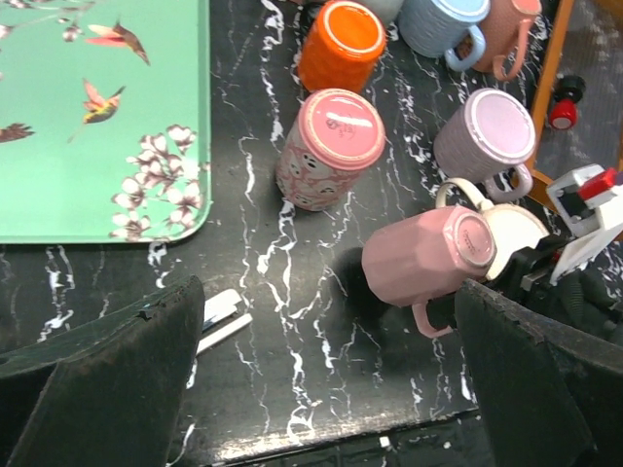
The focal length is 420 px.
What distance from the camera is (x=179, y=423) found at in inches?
15.35

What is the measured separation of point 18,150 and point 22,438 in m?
0.438

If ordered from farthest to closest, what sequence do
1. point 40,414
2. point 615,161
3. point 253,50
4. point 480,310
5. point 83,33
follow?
point 615,161, point 253,50, point 83,33, point 480,310, point 40,414

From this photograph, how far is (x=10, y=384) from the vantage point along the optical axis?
0.063 m

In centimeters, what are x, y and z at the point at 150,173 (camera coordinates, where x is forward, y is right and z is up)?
(44.4, -16.5, 6.2)

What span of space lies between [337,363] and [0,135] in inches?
15.72

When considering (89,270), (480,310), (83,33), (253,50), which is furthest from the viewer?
(253,50)

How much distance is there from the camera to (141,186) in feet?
1.436

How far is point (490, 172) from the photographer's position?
513mm

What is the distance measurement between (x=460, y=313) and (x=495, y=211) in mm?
314

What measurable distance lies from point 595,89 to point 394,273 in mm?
582

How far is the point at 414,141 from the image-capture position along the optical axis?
55.3 cm

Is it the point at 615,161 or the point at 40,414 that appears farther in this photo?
the point at 615,161

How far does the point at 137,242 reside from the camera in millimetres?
425

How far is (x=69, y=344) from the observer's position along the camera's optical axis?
8.9cm

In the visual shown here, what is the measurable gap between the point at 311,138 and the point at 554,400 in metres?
0.324

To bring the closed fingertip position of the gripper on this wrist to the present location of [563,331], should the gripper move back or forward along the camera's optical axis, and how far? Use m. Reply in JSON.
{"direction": "back", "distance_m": 0.056}

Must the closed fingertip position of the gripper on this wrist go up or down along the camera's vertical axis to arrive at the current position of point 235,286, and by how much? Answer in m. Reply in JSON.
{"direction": "down", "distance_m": 0.035}

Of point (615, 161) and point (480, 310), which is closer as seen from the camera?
point (480, 310)

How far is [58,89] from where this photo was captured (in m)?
0.442

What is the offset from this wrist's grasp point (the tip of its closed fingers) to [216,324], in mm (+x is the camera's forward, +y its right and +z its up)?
(257, -96, -68)

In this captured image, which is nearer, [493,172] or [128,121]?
[128,121]

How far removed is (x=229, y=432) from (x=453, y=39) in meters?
0.553

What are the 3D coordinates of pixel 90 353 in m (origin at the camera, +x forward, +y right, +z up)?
(0.083, -0.043, -0.023)

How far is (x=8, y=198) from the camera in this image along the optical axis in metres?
0.402

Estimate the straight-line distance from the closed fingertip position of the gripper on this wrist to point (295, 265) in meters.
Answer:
0.313

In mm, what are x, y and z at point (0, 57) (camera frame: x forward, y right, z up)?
(436, -310, 176)
